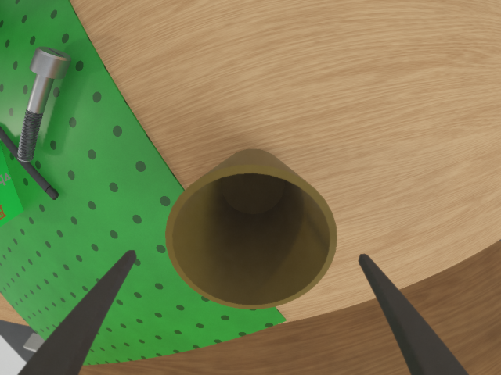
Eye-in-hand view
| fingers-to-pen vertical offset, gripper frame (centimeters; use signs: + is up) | 1.2 |
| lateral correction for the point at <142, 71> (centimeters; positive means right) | -7.0 |
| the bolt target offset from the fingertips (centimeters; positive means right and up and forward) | -14.8, 6.8, 7.1 |
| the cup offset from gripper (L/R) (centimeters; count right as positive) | 0.2 |
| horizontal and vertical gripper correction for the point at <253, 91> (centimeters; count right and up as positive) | 0.3, 5.4 |
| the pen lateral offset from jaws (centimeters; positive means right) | -19.2 |
